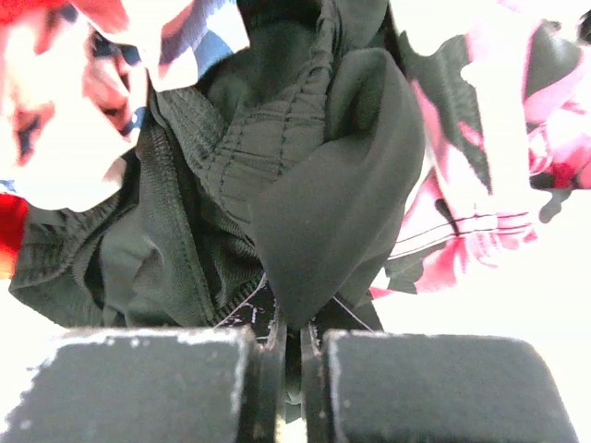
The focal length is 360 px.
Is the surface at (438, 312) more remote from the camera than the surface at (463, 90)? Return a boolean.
true
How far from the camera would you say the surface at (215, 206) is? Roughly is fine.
I'd say 16 centimeters.
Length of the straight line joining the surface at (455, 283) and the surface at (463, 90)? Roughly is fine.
I'd say 11 centimeters.
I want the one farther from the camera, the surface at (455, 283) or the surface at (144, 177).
I'd go with the surface at (455, 283).
